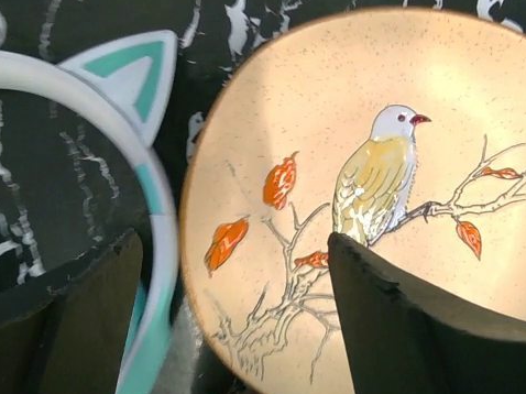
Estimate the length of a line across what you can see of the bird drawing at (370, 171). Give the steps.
Actual span ≈ 3.5 cm
Edges: (343, 165), (412, 182)
Span in the image = √((412 - 343)² + (182 - 165)²) = 71 px
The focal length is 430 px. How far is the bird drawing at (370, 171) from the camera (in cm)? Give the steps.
Distance from the camera = focal length × actual span / span in the image = 430 × 3.5 / 71 = 21.2 cm
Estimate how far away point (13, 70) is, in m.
0.18
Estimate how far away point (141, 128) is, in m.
0.18
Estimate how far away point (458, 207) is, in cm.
21.1
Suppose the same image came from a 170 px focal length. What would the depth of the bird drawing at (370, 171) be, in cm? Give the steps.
Distance from the camera = focal length × actual span / span in the image = 170 × 3.5 / 71 = 8.4 cm
